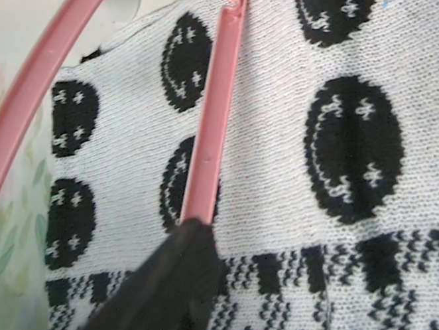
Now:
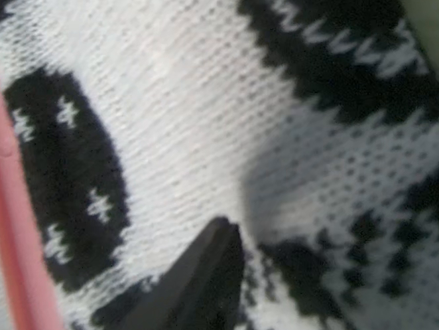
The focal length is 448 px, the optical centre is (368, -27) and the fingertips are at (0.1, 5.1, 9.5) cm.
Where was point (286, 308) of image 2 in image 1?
out of view
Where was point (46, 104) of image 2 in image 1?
[354, 99]
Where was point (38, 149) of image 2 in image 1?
[344, 124]
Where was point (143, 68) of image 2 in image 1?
out of view
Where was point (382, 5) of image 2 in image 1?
out of view
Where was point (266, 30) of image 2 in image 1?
out of view
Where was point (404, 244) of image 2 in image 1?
out of view
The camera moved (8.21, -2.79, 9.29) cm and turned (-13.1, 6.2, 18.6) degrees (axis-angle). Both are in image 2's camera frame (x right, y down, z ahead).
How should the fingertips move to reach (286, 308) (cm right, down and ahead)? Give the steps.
Same point in image 1: out of view, so can't triangulate
Depth ≈ 9.4 cm
Right of the camera ≈ -1.8 cm
Down from the camera ≈ 6.6 cm
From the fingertips = (right, down, depth) - fingertips = (-1.8, 6.6, 9.4) - (0.1, 5.1, 9.5) = (-1.9, 1.5, -0.1) cm
Between the fingers? maybe
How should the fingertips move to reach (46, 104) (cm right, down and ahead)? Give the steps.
Same point in image 1: (354, 99)
Lens distortion: small
Without the rotation = (354, 99) rotated by (13.1, -6.2, -18.6) degrees = (331, 1)
Disparity in x = 331 - 46 = 285 px
Pixels from centre = 331 - 368 = -37 px
Depth = (focal length × move right - pixels from centre × move ahead) / disparity = (448 × 8.21 - (-37) × 9.29) / 285 = (3678.08 - (-343.73)) / 285 = 4021.81 / 285 = 14.1 cm
Right of the camera ≈ -10.2 cm
Down from the camera ≈ 3.8 cm
From the fingertips = (right, down, depth) - fingertips = (-10.2, 3.8, 14.1) - (0.1, 5.1, 9.5) = (-10.3, -1.3, 4.6) cm
Between the fingers? no
